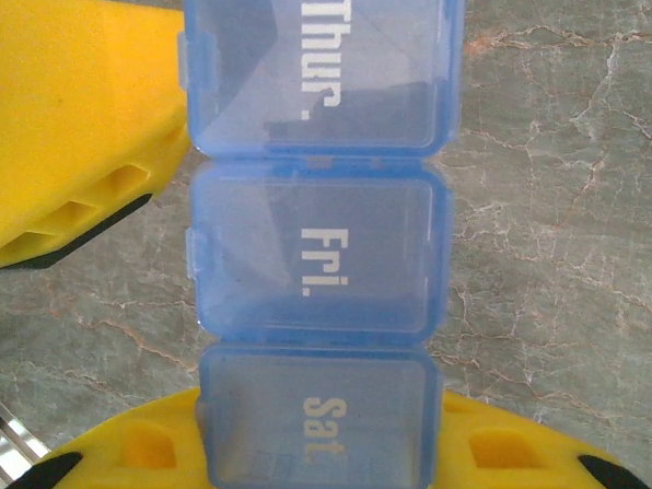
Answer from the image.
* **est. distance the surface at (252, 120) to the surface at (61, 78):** 38 millimetres
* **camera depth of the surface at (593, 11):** 203 millimetres
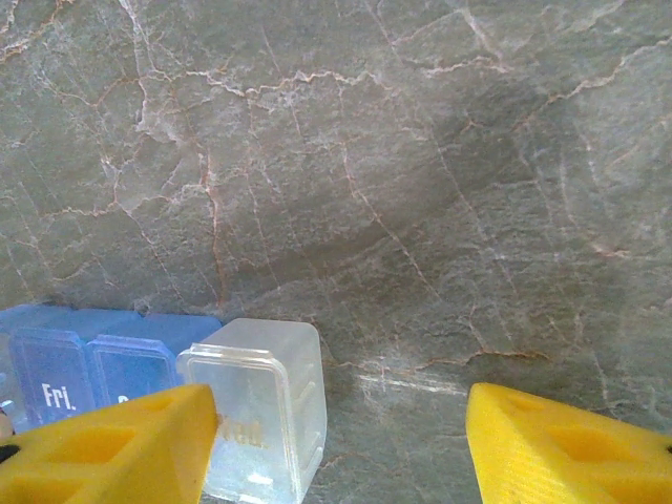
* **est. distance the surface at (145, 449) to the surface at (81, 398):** 61 millimetres
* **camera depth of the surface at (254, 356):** 89 millimetres
